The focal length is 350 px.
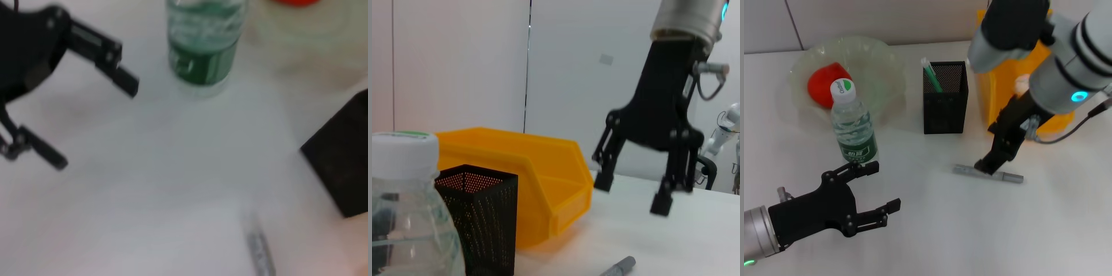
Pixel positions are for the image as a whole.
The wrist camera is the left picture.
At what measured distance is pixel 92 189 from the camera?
0.304 m

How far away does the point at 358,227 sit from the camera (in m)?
0.300

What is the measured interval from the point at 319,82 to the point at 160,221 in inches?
8.20

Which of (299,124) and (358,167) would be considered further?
(299,124)

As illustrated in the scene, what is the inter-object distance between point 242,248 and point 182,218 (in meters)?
0.056

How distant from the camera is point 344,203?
0.291m

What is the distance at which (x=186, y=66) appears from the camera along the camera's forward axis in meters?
0.283

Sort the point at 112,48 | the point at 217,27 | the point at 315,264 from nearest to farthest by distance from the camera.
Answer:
the point at 112,48 < the point at 217,27 < the point at 315,264

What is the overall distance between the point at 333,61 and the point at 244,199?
0.175 m

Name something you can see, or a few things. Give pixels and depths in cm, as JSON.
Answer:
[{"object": "knife", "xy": [260, 253], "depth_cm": 28.2}, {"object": "bottle", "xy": [206, 46], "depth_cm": 25.5}]

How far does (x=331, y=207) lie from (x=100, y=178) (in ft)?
0.669

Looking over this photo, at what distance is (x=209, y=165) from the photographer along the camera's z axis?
0.316m

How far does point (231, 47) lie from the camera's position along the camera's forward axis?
267mm

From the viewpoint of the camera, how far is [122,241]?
0.289 metres

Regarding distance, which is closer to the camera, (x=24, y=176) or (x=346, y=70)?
(x=24, y=176)

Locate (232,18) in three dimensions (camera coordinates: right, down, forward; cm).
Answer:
(3.0, -8.2, 24.0)

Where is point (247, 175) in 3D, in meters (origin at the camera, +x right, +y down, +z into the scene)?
(0.054, 0.033, 0.313)

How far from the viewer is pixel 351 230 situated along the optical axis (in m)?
0.299
